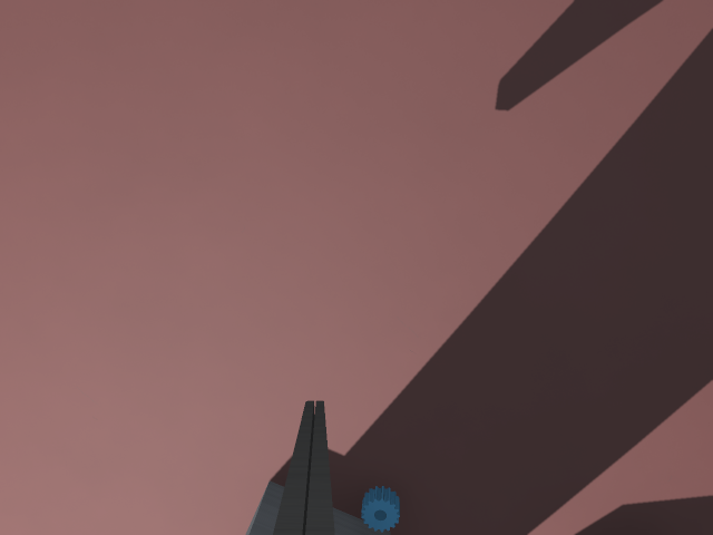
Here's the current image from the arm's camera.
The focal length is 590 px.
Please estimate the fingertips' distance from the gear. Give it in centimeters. roughly 17.8 centimetres
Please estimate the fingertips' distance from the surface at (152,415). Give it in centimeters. roughly 19.7 centimetres
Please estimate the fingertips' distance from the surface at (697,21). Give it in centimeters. roughly 24.2 centimetres
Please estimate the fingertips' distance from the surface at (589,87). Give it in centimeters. roughly 20.1 centimetres
